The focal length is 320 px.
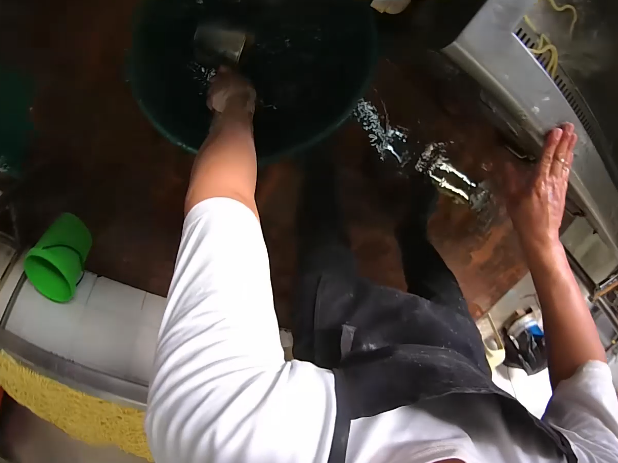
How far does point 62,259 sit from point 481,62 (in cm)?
138.3

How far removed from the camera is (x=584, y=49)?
0.287m

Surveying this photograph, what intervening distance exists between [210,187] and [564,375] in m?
0.502

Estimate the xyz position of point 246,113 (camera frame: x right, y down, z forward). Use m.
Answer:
(-0.104, -0.188, 0.477)

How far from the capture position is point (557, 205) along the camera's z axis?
0.334 meters

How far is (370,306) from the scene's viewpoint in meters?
0.610

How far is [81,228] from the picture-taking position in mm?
1109

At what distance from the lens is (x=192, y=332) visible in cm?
21.2

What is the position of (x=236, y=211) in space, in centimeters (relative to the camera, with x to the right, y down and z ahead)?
(-7.9, -2.1, 33.7)

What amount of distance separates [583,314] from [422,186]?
107.4 cm

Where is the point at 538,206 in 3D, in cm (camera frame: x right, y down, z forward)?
(30.2, -3.4, 33.7)

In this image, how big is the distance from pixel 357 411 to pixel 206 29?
27.30 inches

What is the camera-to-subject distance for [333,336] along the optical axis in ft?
1.870

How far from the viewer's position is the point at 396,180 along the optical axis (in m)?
1.461

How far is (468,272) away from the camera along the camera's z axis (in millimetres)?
1779

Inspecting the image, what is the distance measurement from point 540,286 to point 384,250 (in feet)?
3.607

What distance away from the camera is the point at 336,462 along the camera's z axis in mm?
159
